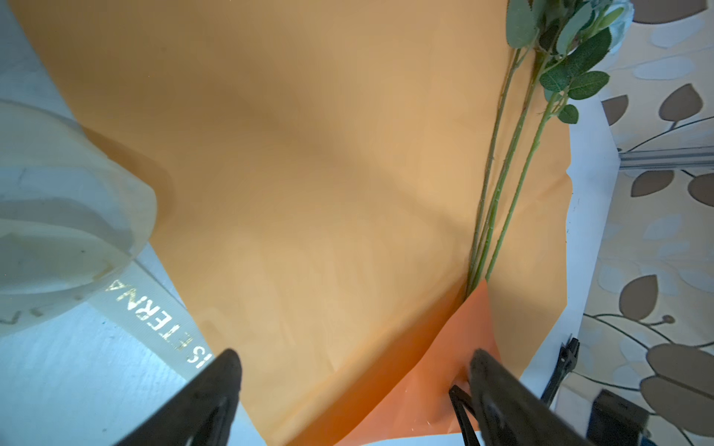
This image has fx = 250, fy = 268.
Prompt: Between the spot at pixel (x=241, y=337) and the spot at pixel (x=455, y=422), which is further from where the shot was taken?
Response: the spot at pixel (x=455, y=422)

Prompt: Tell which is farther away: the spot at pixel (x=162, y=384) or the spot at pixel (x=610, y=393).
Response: the spot at pixel (x=610, y=393)

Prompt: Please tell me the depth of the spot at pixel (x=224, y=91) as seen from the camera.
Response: 144 millimetres

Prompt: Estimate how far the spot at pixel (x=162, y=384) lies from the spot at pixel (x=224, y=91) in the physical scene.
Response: 162 millimetres

